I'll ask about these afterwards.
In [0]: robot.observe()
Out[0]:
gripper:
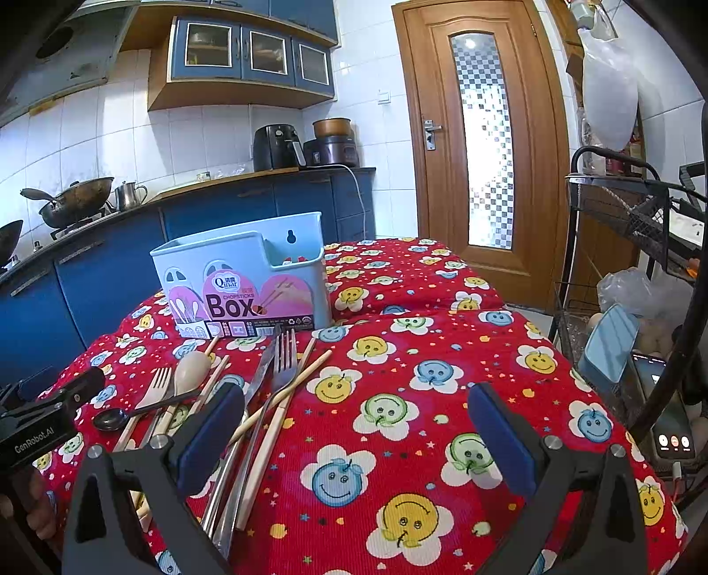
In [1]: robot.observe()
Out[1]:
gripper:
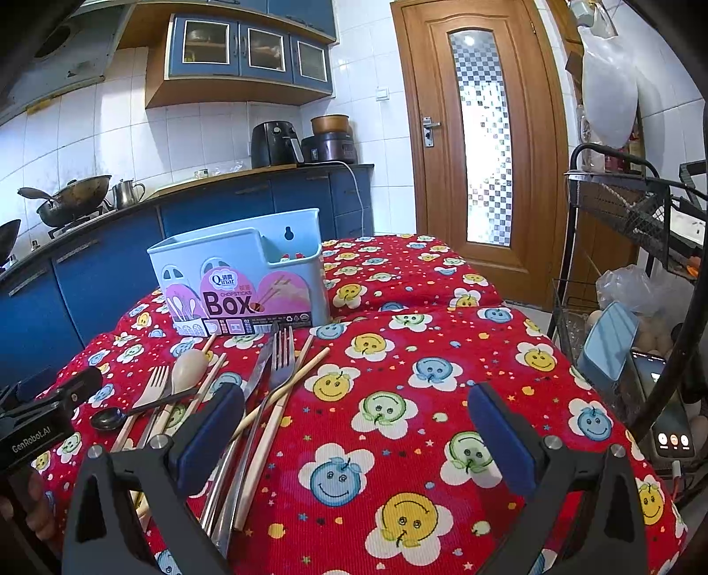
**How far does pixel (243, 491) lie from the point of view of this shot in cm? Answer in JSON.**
{"value_cm": 10.8}

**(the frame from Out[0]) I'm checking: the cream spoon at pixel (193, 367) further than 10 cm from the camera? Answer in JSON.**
{"value": true}

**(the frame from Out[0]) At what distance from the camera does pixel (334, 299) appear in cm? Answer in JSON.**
{"value_cm": 32.3}

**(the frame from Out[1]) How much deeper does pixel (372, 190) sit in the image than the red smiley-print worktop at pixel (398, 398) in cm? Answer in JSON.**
{"value_cm": 140.6}

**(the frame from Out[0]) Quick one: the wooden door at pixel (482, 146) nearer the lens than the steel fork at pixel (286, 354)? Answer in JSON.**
{"value": false}

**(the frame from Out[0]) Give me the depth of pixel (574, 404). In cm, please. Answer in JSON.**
{"value_cm": 12.8}

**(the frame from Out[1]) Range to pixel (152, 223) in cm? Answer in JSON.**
{"value_cm": 60.7}

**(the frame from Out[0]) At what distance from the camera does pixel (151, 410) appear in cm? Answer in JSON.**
{"value_cm": 16.1}

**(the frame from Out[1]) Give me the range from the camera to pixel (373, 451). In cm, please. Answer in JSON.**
{"value_cm": 13.1}

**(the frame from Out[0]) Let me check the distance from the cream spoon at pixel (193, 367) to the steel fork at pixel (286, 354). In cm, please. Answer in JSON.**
{"value_cm": 8.8}

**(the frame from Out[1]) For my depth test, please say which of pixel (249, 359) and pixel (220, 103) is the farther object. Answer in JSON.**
{"value": "pixel (220, 103)"}

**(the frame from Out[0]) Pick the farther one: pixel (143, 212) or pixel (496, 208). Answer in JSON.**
{"value": "pixel (496, 208)"}

